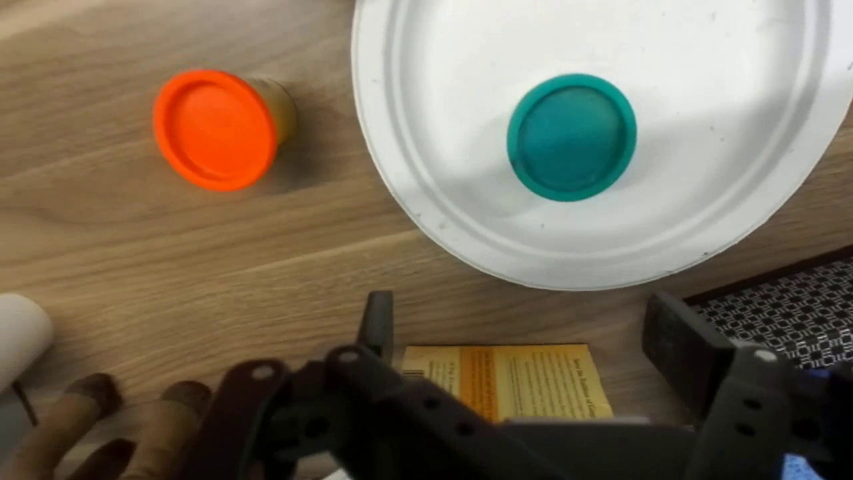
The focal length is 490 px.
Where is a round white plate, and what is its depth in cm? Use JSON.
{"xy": [730, 69], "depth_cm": 22.5}
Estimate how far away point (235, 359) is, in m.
0.323
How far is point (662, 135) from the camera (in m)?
0.241
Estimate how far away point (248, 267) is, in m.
0.294
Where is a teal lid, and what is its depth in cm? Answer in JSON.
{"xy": [573, 124], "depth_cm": 19.4}
